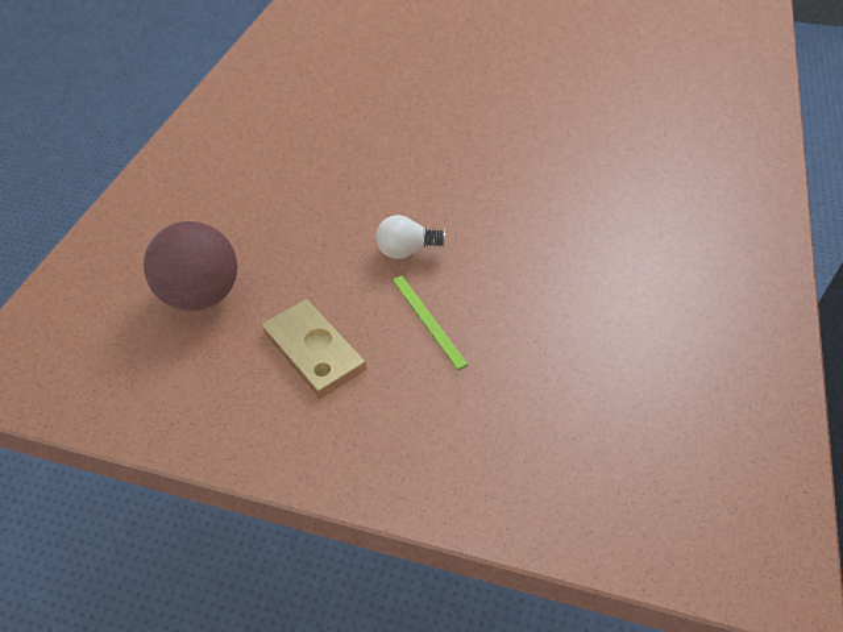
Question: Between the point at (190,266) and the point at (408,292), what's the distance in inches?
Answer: Around 6.4 inches

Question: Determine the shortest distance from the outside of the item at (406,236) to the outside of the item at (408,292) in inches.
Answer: Around 0.6 inches

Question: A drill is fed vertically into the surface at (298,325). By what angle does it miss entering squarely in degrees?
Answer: Around 0°

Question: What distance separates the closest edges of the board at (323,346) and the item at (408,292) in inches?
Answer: Around 2.2 inches

